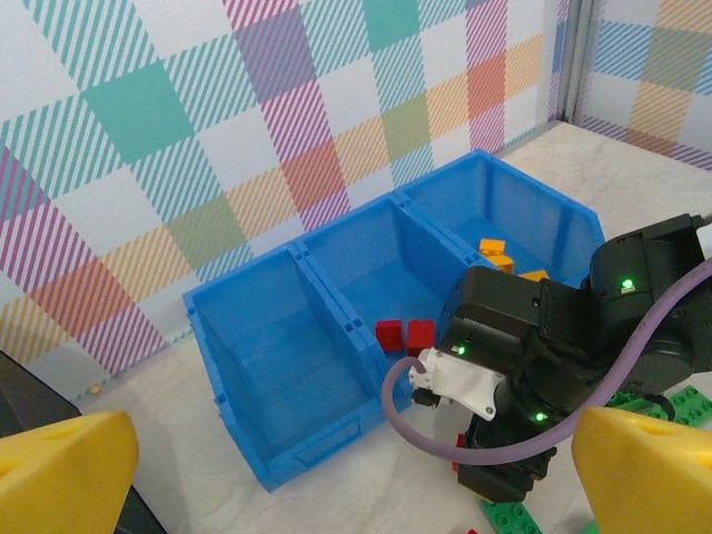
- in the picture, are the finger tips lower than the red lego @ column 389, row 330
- yes
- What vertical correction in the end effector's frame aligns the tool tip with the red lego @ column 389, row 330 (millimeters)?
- down: 230 mm
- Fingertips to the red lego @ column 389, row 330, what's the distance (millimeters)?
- about 446 mm
